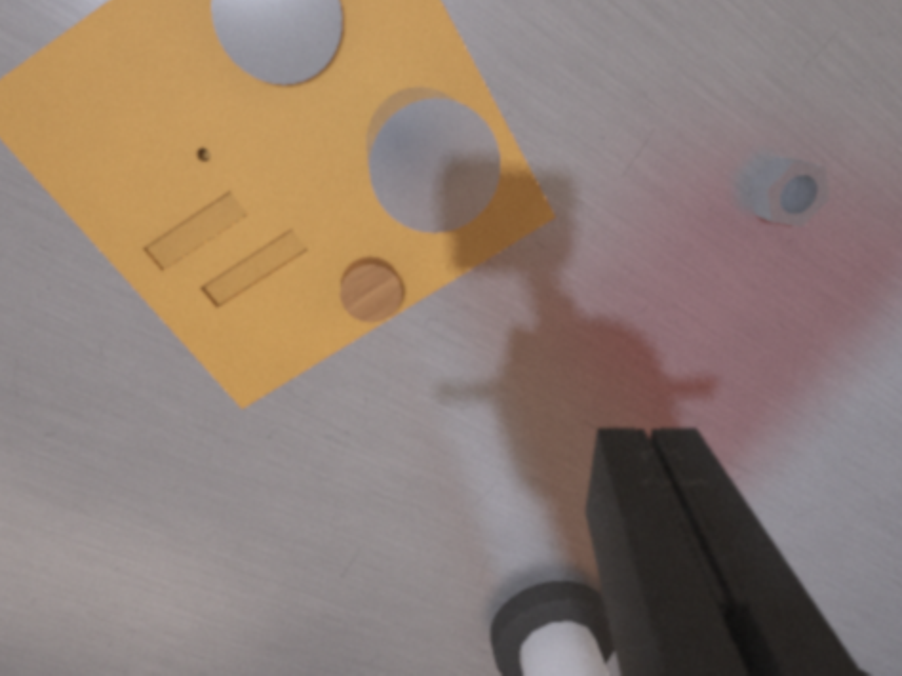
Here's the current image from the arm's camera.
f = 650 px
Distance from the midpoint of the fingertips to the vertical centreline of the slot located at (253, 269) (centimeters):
10.7 cm
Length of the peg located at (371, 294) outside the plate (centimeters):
1.4 cm
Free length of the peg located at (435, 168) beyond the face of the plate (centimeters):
6.7 cm
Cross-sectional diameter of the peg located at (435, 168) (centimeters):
5.2 cm
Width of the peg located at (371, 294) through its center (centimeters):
3.1 cm
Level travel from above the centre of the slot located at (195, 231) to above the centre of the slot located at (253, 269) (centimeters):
3.3 cm
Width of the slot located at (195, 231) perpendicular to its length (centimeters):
1.4 cm
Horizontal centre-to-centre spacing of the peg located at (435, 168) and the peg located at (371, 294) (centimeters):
7.6 cm
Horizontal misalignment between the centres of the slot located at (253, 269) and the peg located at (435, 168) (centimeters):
10.4 cm
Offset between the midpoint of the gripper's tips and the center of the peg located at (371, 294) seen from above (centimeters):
6.7 cm
